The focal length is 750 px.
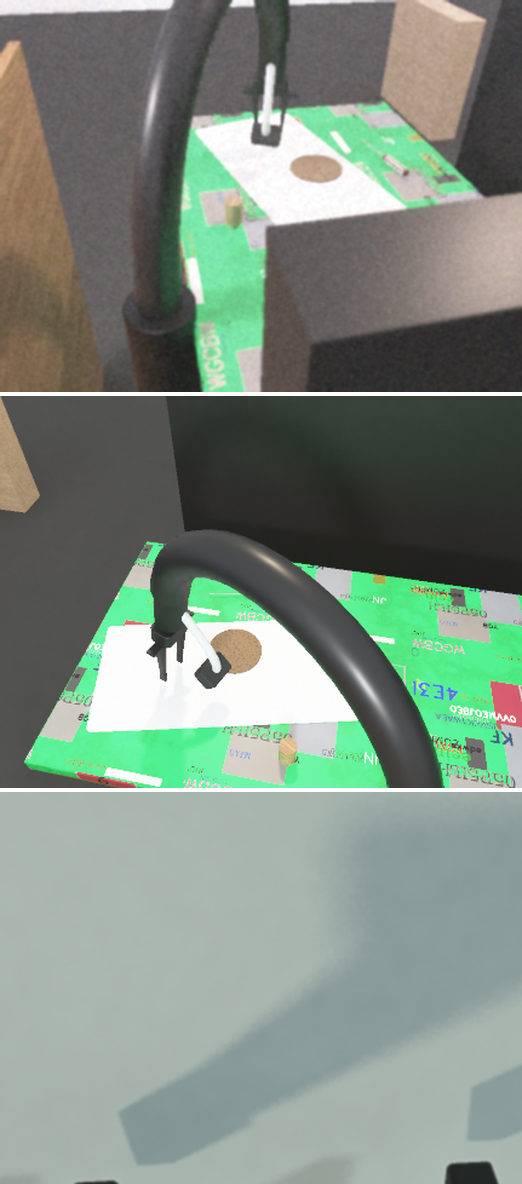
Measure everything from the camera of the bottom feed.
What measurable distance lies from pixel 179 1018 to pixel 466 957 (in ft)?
0.11

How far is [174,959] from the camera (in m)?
0.08

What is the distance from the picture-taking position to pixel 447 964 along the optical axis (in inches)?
3.24

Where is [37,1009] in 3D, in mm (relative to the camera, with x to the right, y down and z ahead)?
(-25, 2, 84)

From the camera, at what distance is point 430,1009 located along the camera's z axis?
0.09 m

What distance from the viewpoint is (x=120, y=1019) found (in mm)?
86

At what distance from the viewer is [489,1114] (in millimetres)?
99

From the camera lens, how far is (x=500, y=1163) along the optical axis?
0.11m

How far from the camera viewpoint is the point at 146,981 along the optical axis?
82 mm

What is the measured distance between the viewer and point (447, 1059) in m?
0.09

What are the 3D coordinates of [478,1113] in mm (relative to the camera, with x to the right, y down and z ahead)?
(29, 17, 99)

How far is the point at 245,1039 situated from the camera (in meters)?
0.09

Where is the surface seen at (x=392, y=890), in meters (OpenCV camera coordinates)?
(0.013, -0.010, 0.076)
